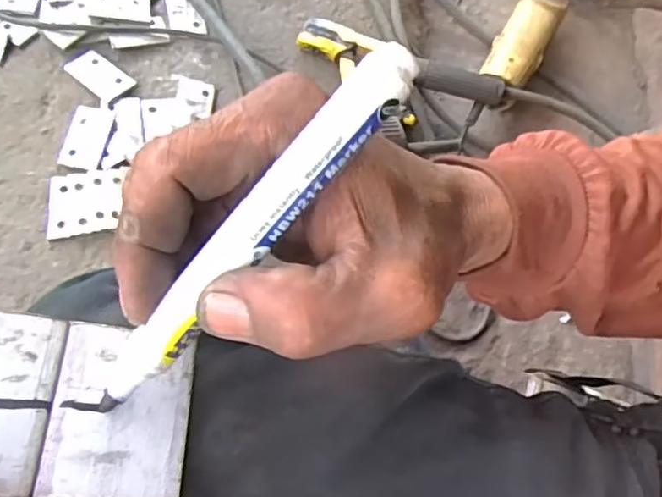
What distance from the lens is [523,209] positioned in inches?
8.94

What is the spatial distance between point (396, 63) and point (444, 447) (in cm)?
14.5

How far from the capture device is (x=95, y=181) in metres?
0.617

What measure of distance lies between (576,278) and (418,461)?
98mm

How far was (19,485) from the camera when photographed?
0.171m

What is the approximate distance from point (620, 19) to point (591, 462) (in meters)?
0.853

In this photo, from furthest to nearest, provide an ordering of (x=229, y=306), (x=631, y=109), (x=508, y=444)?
(x=631, y=109)
(x=508, y=444)
(x=229, y=306)

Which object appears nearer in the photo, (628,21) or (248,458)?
(248,458)

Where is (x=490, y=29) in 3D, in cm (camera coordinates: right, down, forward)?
(23.1, -31.7, 90.3)

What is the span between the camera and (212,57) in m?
0.729

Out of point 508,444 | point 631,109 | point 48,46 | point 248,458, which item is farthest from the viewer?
point 631,109

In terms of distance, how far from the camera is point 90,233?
599mm

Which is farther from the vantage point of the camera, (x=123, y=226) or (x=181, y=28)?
(x=181, y=28)

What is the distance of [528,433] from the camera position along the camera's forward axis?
0.858ft

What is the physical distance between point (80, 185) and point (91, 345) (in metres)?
0.464

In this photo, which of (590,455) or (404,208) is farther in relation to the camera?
(590,455)

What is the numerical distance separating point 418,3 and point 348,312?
0.802 metres

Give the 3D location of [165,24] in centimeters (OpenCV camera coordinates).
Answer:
(-19.3, -26.0, 72.8)

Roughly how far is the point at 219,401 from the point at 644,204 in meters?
0.187

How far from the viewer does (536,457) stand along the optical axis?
0.249 meters

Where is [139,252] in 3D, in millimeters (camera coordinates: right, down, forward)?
(-52, 1, 169)

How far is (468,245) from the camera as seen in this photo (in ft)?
0.702

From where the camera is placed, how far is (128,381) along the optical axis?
0.596 feet
